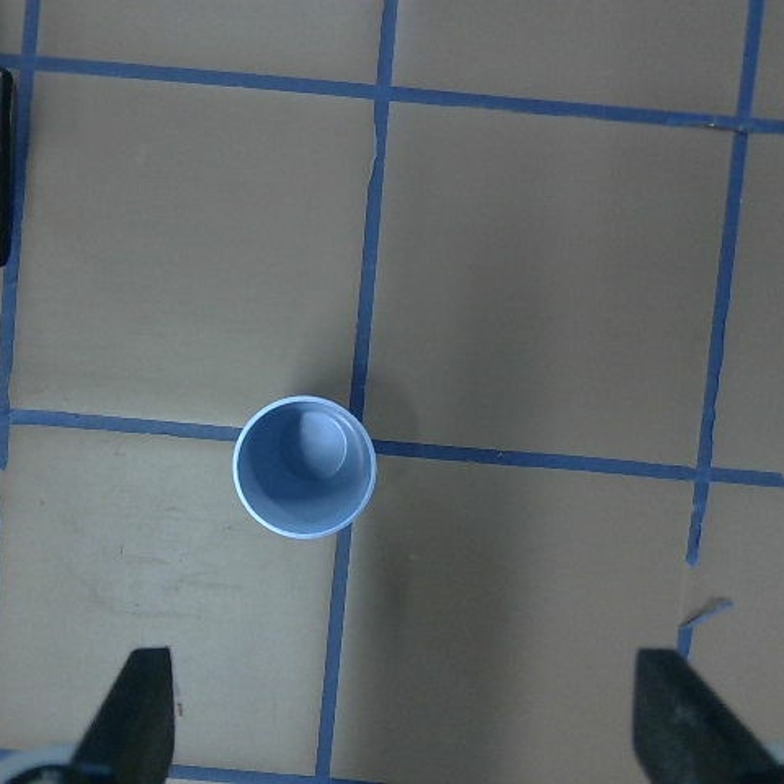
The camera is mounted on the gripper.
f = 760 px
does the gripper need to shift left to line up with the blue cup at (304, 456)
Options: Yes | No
Yes
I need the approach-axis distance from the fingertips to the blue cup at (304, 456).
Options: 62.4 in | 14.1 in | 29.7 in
14.1 in
